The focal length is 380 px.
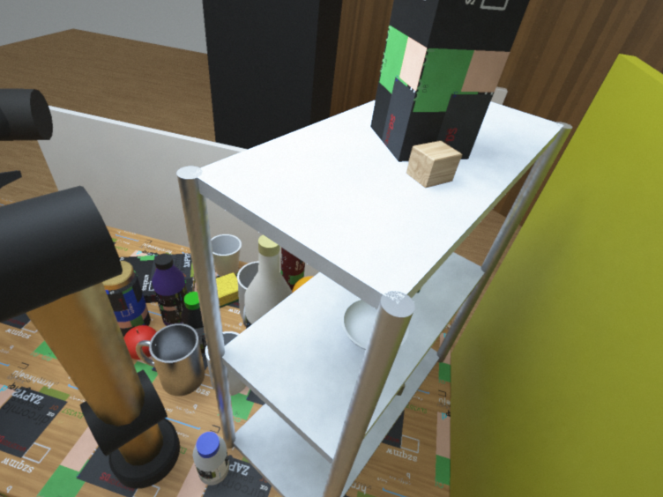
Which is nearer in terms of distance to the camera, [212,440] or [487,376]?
[212,440]

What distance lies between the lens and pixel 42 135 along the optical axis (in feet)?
2.395

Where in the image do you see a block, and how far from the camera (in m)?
[433, 164], 0.289 m

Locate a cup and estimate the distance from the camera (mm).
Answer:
(226, 248), 882 mm

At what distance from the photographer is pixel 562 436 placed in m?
0.420

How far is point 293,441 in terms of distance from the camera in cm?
60.2

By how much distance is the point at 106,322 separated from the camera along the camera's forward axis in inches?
12.58

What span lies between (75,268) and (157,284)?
1.496ft

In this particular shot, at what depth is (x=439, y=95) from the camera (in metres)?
0.301

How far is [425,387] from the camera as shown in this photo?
2.356 ft

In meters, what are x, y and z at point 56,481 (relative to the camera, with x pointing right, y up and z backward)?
(-0.395, -0.335, -0.535)

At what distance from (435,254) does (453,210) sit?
0.191ft

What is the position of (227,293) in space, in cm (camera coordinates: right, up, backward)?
(-21.8, -9.3, -79.0)

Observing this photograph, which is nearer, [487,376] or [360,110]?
[360,110]

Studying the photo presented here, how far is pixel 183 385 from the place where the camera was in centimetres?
63.2

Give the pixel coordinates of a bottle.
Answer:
(168,289)

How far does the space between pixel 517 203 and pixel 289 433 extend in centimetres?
49.1

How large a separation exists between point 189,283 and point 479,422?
628 mm

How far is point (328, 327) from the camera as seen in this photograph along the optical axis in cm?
48.5

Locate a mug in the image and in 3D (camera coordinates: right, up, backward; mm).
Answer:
(174, 348), at (-281, -179, -670)
